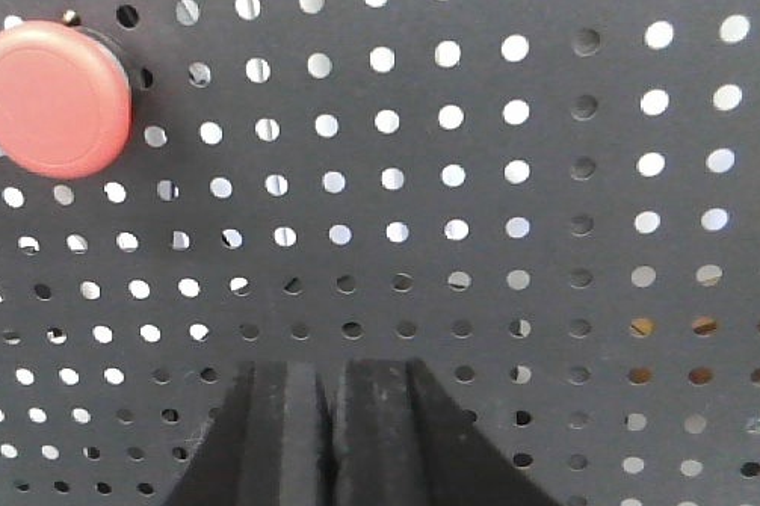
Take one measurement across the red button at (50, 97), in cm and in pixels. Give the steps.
Physical size: about 3.8 cm
Endpoints: (50, 23), (50, 175)
Size in the image = 175 - 23 = 152 px
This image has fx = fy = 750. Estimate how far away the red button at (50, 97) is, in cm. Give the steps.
Depth = focal length * physical size / size in the image = 750 * 3.8 / 152 = 18.8 cm
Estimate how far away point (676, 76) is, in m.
0.180
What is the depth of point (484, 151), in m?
0.194
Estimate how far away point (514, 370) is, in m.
0.219
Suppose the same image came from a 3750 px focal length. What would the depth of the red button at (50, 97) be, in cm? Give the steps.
Depth = focal length * physical size / size in the image = 3750 * 3.8 / 152 = 93.8 cm
